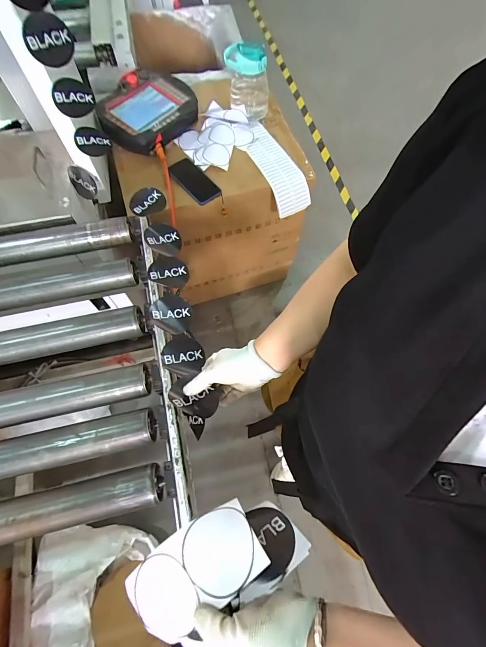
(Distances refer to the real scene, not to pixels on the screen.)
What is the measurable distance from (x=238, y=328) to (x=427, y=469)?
3.842 ft

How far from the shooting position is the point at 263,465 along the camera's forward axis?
3.725ft

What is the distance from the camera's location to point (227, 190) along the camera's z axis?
86.2 centimetres

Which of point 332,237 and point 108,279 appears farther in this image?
point 332,237

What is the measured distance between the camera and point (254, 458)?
1143mm

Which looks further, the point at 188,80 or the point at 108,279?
the point at 188,80

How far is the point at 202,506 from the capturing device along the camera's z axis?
1.054m

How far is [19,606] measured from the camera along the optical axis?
2.905ft

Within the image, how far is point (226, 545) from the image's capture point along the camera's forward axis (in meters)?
0.336

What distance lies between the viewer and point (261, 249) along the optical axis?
1155mm

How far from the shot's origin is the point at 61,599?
905mm

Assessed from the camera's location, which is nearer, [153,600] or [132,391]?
[153,600]

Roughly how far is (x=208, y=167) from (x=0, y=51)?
47.3 cm

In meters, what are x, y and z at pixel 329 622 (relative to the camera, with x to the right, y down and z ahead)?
(0.074, 0.257, 0.269)

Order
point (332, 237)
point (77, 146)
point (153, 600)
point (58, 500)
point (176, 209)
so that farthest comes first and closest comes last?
1. point (332, 237)
2. point (176, 209)
3. point (77, 146)
4. point (58, 500)
5. point (153, 600)

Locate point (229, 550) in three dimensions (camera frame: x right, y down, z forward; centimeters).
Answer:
(-1.5, 24.0, 33.2)

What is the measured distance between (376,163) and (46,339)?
6.213 ft

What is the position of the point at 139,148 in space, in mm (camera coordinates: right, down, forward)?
(-292, -496, 879)

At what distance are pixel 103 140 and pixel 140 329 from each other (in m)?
0.463

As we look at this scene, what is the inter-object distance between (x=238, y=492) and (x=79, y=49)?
146.7 cm

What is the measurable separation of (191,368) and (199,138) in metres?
0.748

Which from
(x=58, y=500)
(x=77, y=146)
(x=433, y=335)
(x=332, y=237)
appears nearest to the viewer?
(x=433, y=335)

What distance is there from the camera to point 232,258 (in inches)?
44.69
